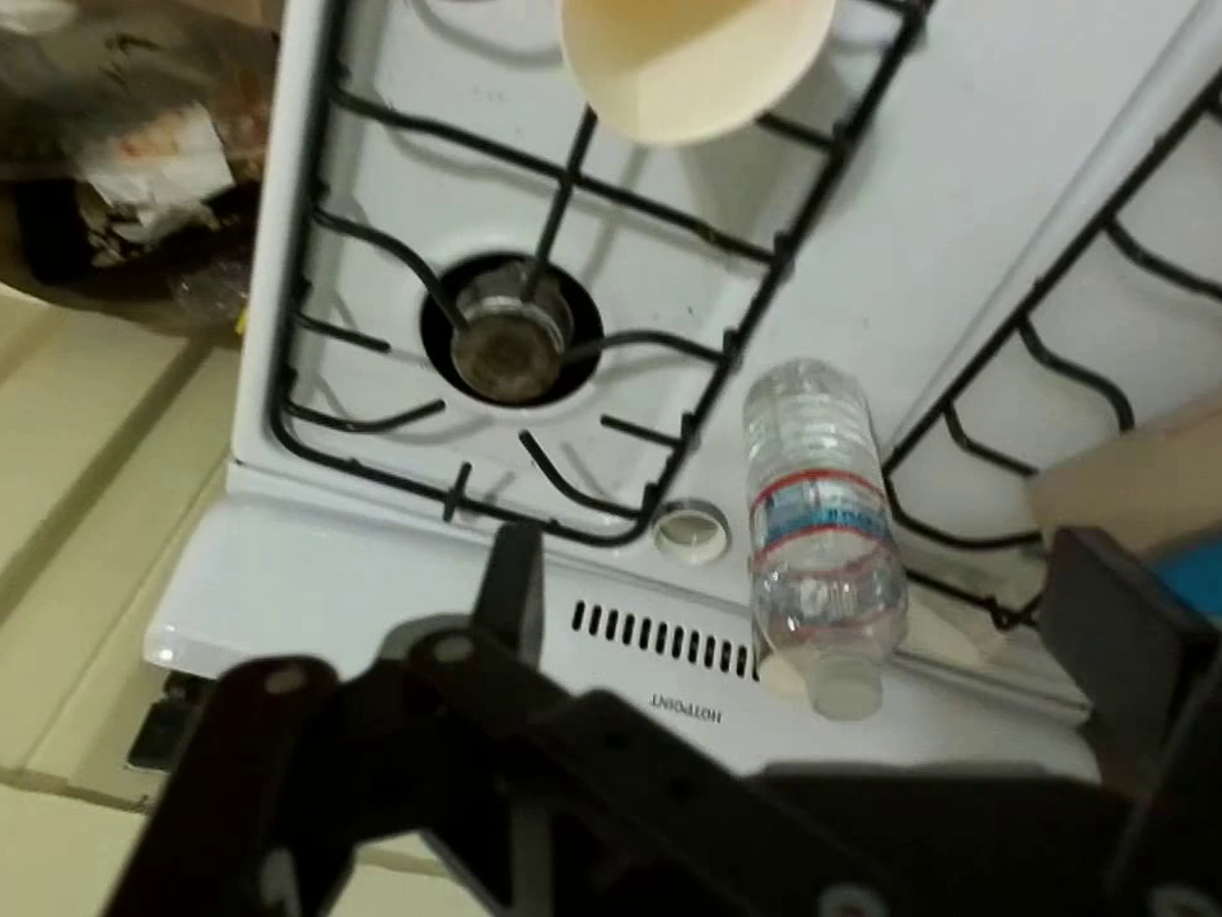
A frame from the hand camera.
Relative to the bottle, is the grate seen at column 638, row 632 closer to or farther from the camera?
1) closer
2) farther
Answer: 2)
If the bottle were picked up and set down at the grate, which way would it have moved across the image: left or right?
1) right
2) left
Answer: 2)
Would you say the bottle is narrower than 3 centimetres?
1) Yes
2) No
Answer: 2)
